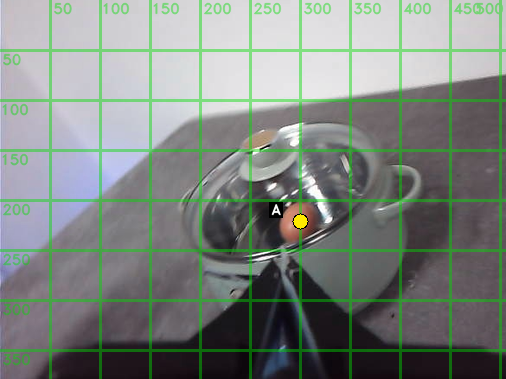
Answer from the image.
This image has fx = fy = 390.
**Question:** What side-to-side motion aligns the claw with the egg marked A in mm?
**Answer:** right: 21

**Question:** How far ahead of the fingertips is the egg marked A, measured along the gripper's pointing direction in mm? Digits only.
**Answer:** 301

